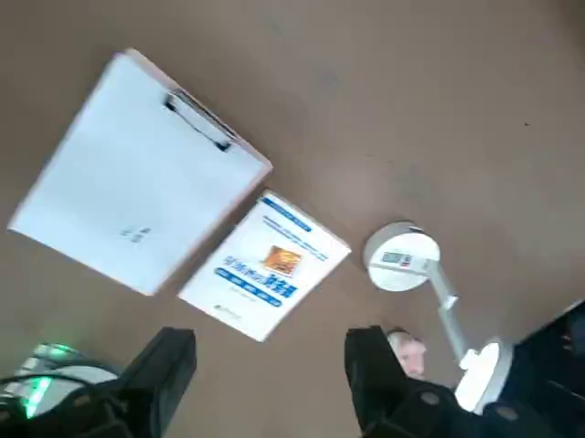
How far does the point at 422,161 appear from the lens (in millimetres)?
525

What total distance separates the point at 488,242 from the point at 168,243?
0.538m

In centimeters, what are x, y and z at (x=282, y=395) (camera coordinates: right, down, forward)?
(-2.7, 37.4, 76.0)

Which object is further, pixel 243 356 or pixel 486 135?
pixel 243 356

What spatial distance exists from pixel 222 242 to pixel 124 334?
266 millimetres

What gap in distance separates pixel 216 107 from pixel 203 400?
0.601 meters

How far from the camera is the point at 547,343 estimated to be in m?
0.922

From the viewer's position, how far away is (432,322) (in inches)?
27.70

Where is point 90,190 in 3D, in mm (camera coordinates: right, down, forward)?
(-282, -45, 481)

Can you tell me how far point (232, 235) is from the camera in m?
0.534

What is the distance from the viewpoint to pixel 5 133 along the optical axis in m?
0.436

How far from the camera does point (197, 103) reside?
1.455 ft

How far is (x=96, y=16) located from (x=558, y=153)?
0.662 m

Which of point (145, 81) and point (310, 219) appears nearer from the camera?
point (145, 81)

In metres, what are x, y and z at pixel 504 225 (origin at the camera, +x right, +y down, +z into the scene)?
(0.359, 0.005, 0.603)

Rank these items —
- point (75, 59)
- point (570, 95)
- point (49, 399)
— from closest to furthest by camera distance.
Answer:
point (75, 59), point (570, 95), point (49, 399)

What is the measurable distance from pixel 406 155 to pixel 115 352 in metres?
0.607

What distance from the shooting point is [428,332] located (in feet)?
2.355

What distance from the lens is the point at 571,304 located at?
729mm

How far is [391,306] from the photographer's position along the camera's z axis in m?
0.666

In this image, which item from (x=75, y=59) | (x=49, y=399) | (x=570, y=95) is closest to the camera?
(x=75, y=59)

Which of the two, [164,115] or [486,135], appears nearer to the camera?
[164,115]

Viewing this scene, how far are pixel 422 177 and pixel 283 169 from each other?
0.214 meters
